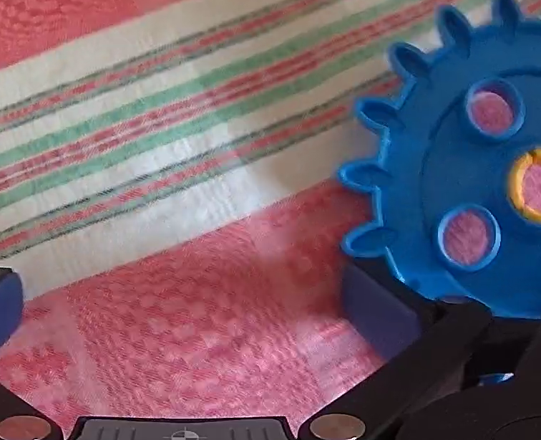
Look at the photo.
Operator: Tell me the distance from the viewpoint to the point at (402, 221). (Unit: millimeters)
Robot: 158 millimeters.
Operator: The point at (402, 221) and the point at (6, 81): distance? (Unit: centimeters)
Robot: 14.1 centimeters.
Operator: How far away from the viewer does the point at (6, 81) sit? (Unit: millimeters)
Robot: 166 millimeters.
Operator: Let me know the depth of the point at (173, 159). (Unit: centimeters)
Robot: 16.6 centimeters.
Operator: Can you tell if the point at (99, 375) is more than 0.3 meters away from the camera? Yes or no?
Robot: No.
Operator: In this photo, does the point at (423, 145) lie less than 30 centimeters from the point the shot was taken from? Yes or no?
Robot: Yes.
